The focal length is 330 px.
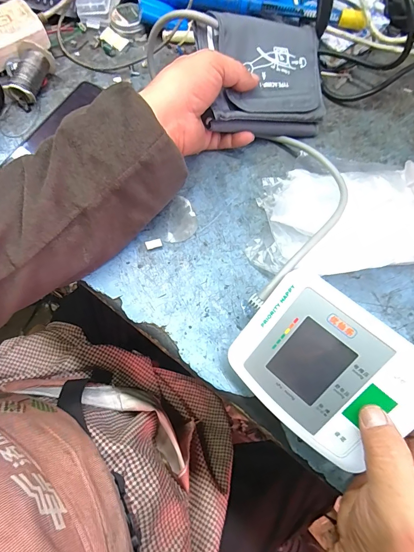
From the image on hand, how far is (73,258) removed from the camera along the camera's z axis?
0.961ft

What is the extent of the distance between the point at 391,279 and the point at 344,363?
0.146m

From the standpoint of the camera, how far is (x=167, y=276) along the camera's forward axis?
1.093 feet

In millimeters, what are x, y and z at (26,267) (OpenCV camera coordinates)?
(-150, -7, 268)

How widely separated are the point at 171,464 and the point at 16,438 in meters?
0.274

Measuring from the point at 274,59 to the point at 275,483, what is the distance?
0.581 metres

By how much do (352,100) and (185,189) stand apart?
0.260 m

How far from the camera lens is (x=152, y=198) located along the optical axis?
0.310 metres

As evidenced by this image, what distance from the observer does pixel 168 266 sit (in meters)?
0.338

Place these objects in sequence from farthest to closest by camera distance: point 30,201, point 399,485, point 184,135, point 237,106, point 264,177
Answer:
point 264,177
point 237,106
point 184,135
point 30,201
point 399,485

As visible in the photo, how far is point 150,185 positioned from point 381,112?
0.336m

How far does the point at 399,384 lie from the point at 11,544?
0.268m

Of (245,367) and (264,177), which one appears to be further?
(264,177)

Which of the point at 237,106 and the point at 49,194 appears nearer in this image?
the point at 49,194

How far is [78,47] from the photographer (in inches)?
17.86

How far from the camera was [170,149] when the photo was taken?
29.2 centimetres

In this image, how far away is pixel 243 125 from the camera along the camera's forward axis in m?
0.372

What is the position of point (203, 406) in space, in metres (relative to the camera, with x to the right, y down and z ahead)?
(-0.007, 0.243, 0.624)

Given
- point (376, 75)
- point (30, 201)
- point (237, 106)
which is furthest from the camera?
point (376, 75)

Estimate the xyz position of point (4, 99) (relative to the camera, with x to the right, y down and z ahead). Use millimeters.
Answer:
(-252, -219, 400)

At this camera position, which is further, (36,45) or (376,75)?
(376,75)

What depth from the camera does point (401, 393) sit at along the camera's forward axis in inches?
9.17

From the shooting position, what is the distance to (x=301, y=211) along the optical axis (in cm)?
33.4
